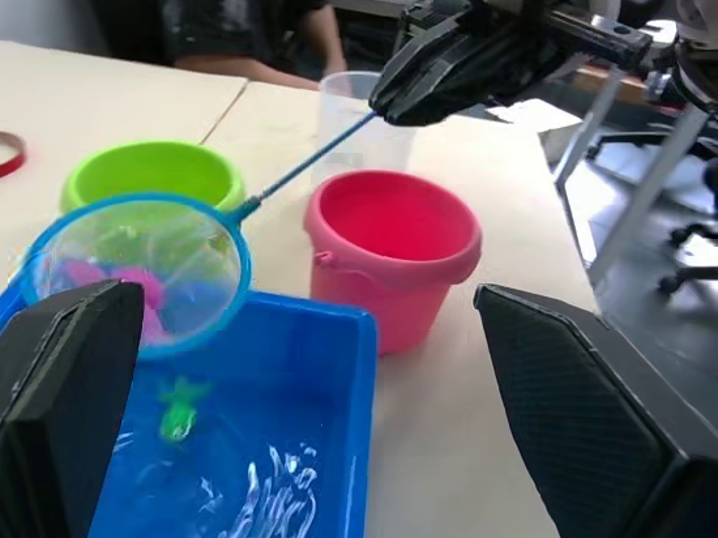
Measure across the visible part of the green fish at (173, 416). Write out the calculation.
Actual span ≈ 3.2 cm
Edges: (163, 438), (189, 384)
Apparent span = sqrt((189 - 163)^2 + (438 - 384)^2) = 60 px
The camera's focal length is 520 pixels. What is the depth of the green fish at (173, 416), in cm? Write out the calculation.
Distance from the camera = focal length * actual span / apparent span = 520 * 3.2 / 60 = 27.7 cm
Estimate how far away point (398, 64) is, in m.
0.235
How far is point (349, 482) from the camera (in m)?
0.198
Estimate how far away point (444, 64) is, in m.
0.221
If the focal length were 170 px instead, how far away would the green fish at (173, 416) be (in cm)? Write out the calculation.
Distance from the camera = focal length * actual span / apparent span = 170 * 3.2 / 60 = 9.1 cm
